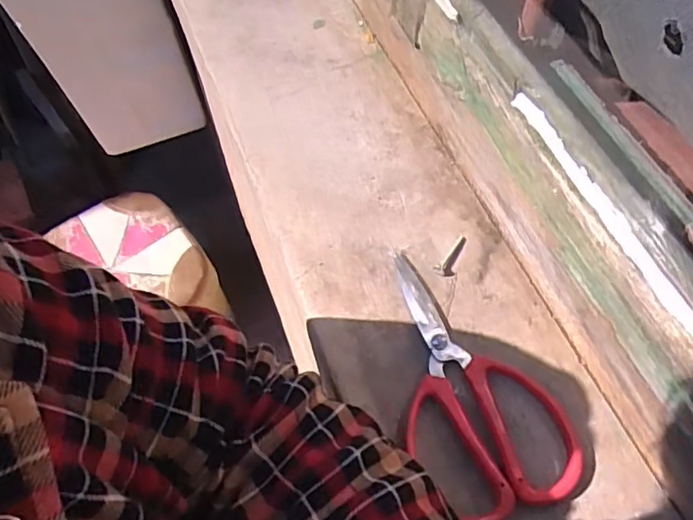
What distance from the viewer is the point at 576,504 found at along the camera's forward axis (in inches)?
10.58

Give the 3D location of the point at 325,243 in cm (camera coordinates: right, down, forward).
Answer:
(-1.3, -1.0, 34.7)

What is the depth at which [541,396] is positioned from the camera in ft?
0.951

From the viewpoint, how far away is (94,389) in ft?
0.636

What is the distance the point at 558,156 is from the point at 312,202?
0.155 metres

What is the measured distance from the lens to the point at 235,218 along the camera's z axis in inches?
71.65

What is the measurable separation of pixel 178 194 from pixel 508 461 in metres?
1.661

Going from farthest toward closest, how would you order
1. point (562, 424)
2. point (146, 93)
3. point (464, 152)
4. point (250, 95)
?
point (146, 93)
point (250, 95)
point (464, 152)
point (562, 424)

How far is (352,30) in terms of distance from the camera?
1.442 ft

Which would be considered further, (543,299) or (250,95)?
(250,95)

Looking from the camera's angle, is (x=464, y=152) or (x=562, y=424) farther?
(x=464, y=152)

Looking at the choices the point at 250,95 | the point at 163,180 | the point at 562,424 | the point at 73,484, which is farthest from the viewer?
the point at 163,180

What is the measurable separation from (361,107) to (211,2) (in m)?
0.184

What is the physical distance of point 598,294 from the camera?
271mm

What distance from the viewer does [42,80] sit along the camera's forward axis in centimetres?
157.3

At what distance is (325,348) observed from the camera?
31.8cm

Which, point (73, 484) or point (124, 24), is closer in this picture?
point (73, 484)

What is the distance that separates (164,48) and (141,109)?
0.175 meters

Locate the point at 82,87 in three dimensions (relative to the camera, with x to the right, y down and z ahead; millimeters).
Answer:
(-528, -345, 1142)

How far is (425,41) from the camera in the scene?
36.6 centimetres

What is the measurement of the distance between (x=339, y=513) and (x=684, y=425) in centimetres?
15.2

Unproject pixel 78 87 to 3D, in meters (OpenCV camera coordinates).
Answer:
(-0.536, -0.345, 1.142)

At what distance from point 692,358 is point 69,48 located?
1140mm
